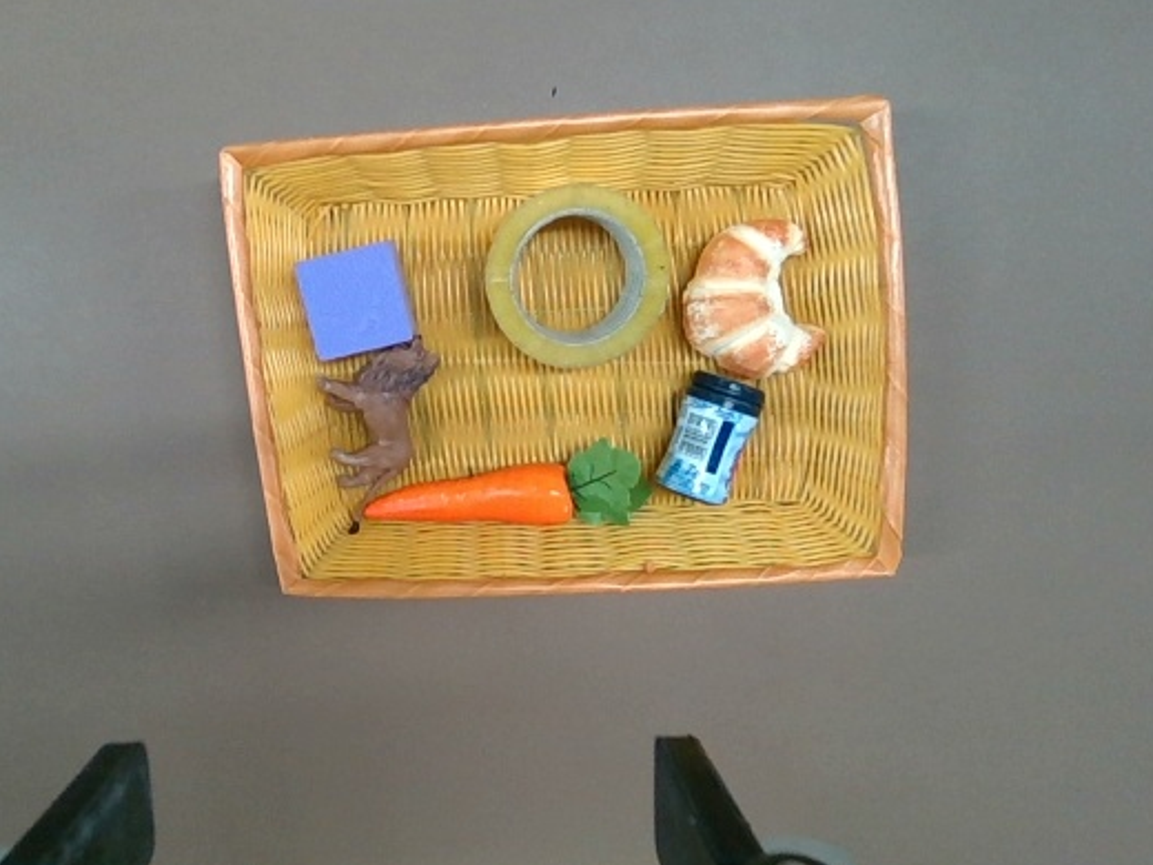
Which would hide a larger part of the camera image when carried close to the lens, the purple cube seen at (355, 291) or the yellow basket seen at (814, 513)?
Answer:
The yellow basket
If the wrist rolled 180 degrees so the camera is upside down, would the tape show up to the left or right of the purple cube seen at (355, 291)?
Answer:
Left
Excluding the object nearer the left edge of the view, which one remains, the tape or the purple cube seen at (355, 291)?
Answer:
The tape
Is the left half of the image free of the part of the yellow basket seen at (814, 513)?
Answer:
Yes
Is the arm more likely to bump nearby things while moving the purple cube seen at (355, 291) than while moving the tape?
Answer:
No
